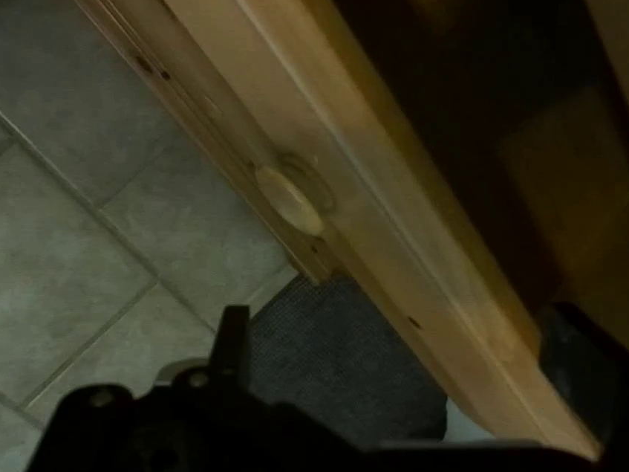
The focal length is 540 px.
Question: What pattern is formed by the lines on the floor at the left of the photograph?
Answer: The lines form a grid of rectangular tiles.

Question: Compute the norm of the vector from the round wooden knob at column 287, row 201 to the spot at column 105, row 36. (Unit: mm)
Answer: That's roughly 636 millimeters.

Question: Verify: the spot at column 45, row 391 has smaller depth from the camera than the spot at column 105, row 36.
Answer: no

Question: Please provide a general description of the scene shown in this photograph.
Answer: The photograph shows pale wooden furniture with a partly open, dark interior, seen from above at an angle. Tiled flooring and a dark grey mat-like surface are visible beside and beneath it. Black parts that appear to belong to the gripper occupy the lower edge of the view.

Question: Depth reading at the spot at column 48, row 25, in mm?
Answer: That's 813 millimeters.

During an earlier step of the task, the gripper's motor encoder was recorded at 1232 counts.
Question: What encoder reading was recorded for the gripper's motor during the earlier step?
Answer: 1232 counts

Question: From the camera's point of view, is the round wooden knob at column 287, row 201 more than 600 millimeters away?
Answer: no

